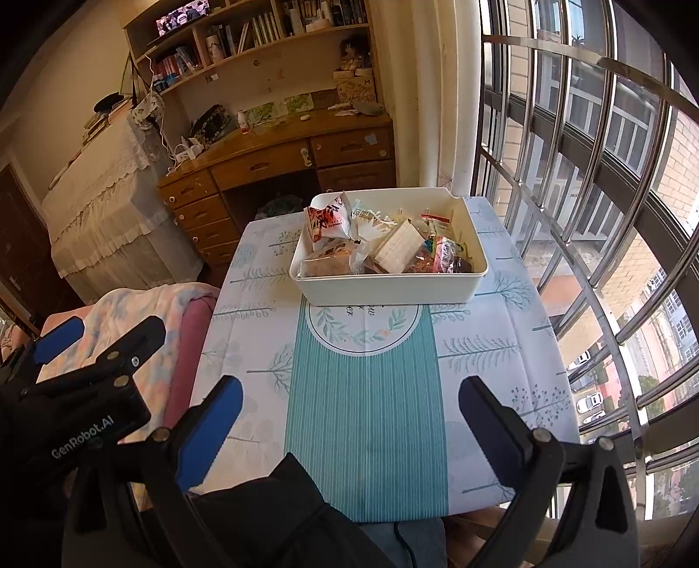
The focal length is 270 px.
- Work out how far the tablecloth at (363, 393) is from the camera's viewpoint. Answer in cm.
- 38.0 centimetres
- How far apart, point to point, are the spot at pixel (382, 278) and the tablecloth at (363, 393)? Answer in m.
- 0.174 metres
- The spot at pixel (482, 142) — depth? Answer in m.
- 0.674 metres
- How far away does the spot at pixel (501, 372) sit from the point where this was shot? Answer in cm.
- 35.7 centimetres
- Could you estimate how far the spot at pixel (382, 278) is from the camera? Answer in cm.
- 39.2 centimetres
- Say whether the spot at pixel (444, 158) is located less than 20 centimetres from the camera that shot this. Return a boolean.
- false
